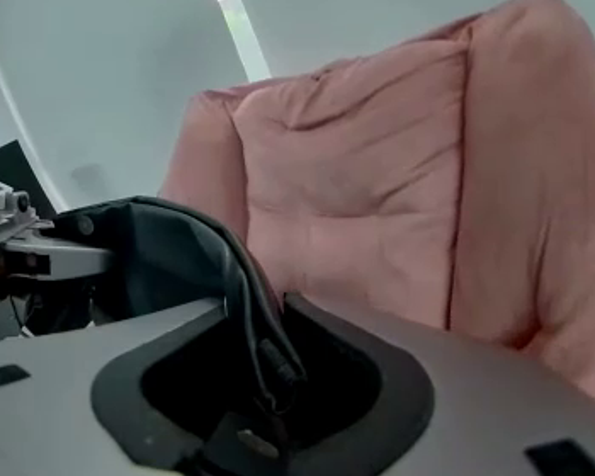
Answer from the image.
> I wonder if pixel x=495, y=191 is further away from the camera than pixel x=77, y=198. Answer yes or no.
No.
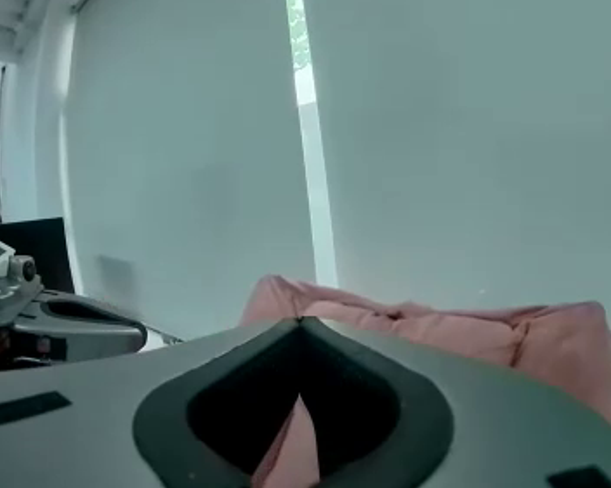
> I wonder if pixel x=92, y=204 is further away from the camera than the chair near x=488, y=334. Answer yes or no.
Yes.
